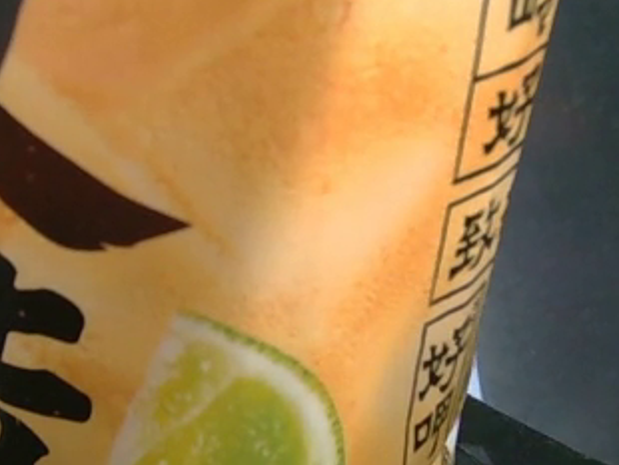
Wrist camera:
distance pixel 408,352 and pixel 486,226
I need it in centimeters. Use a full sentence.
The 3D distance between pixel 408,352 and pixel 486,226 comes to 1.2 cm.
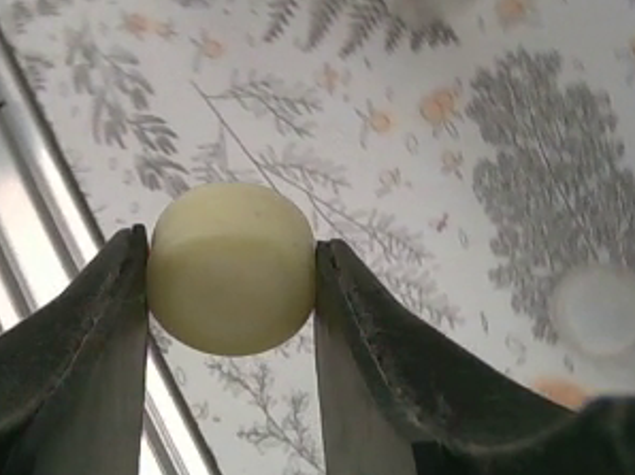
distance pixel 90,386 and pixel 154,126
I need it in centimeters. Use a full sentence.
The 3D distance between pixel 90,386 and pixel 154,126 comes to 32.8 cm.
